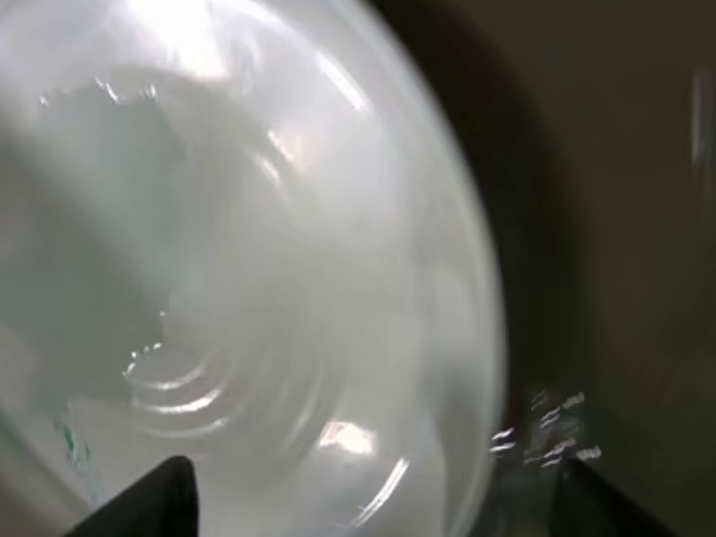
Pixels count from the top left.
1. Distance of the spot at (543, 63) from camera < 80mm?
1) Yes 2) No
2)
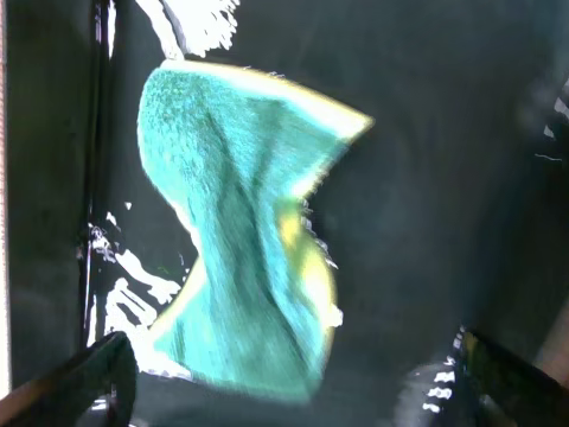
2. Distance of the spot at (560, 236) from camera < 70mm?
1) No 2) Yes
1)
